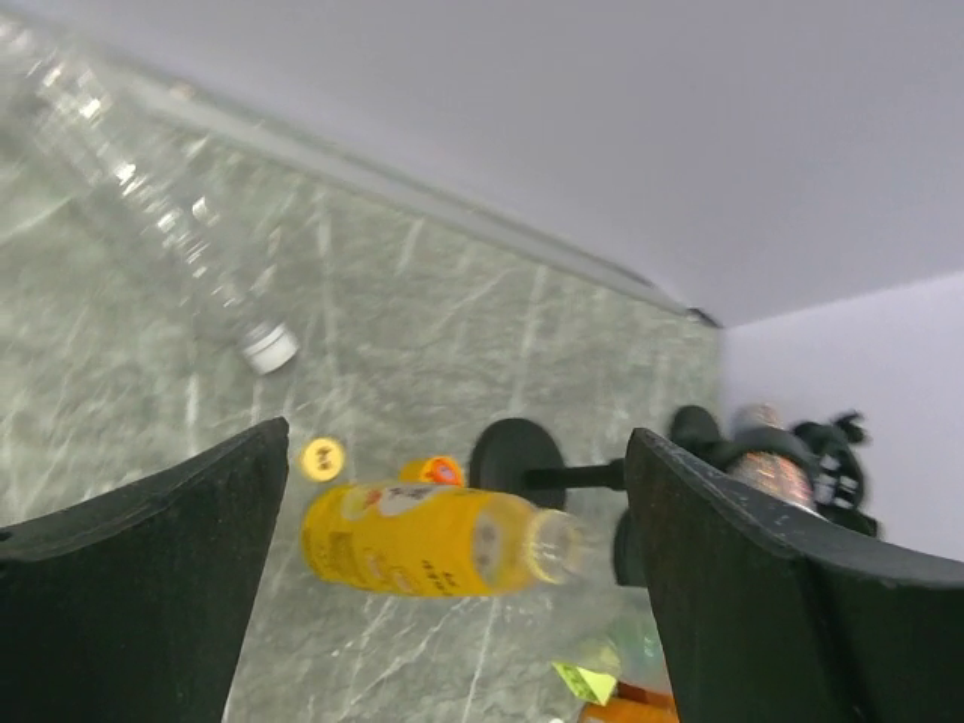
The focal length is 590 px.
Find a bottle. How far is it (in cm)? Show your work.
Pixel: (172, 234)
Endpoints: (97, 227), (174, 161)
Apparent size = sqrt((174 - 97)^2 + (227 - 161)^2) = 101 px
Real size ≈ 6.7 cm
Distance = focal length * real size / apparent size = 590 * 6.7 / 101 = 39.1 cm
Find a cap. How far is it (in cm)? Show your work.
Pixel: (276, 347)
Endpoints: (250, 364), (295, 336)
Apparent size = sqrt((295 - 250)^2 + (364 - 336)^2) = 53 px
Real size ≈ 3.3 cm
Distance = focal length * real size / apparent size = 590 * 3.3 / 53 = 36.7 cm
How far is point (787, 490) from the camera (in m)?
0.301
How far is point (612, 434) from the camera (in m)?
0.622
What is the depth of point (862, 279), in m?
0.664
